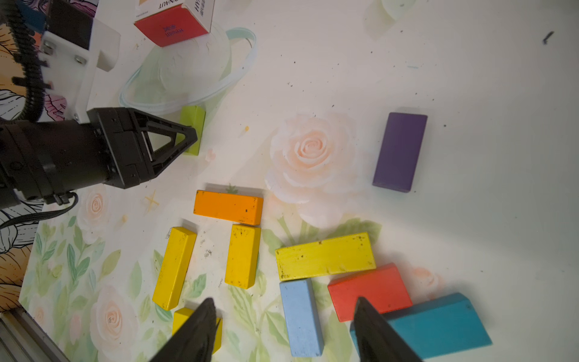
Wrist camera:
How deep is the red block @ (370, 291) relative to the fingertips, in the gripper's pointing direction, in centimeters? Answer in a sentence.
The approach depth from the fingertips to the red block @ (370, 291) is about 5.3 cm.

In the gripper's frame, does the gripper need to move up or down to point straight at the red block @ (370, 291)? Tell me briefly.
Shift down.

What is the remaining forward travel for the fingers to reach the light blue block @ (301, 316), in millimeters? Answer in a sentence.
Measured along the approach axis, the fingertips are short of the light blue block @ (301, 316) by 55 mm.

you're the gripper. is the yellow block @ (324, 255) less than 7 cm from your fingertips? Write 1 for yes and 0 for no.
0

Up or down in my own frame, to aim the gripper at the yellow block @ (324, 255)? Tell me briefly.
Shift down.

